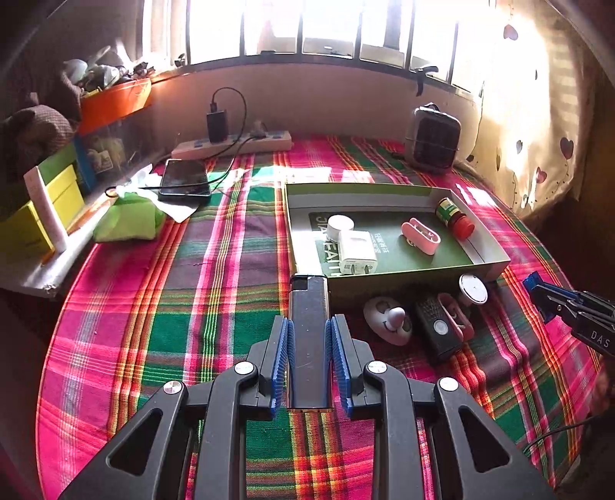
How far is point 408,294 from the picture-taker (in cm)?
18.3

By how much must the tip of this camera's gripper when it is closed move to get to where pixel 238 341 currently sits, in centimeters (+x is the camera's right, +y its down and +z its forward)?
(-5.1, 2.6, 3.7)

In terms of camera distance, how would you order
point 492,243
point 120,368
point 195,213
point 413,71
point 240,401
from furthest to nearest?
point 413,71
point 195,213
point 492,243
point 120,368
point 240,401

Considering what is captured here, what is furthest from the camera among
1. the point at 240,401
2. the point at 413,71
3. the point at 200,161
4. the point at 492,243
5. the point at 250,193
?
the point at 413,71

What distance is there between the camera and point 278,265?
8.80 inches

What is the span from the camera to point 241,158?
420 millimetres

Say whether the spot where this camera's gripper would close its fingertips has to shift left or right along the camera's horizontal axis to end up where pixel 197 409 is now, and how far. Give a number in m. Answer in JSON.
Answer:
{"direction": "left", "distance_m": 0.037}

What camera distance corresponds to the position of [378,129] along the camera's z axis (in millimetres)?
547

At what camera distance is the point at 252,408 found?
0.214 feet

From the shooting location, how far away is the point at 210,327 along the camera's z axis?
0.17 meters

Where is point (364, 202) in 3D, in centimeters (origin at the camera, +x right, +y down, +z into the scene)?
(7.5, -7.6, 29.4)

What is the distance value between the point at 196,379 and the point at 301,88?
0.60 m

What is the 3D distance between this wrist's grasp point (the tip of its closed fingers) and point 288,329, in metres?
0.02

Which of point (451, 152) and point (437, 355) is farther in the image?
point (451, 152)

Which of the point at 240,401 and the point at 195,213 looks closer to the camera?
the point at 240,401

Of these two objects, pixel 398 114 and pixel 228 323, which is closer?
pixel 228 323

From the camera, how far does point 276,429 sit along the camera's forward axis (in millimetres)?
124

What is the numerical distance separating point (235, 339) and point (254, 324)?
19mm

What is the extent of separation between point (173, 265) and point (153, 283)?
1.14 inches

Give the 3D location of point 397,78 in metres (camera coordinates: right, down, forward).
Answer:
(0.233, -0.471, 0.443)

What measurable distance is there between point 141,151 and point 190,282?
19.74 inches

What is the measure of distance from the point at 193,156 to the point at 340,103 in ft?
1.24

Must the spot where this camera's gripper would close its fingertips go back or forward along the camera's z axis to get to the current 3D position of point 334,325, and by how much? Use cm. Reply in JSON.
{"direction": "back", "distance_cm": 2.1}

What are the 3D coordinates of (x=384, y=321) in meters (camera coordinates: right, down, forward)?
(0.057, 0.044, 0.161)

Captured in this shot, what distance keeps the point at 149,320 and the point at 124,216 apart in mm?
131

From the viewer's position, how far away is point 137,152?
1.424 feet

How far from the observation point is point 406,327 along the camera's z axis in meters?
0.16
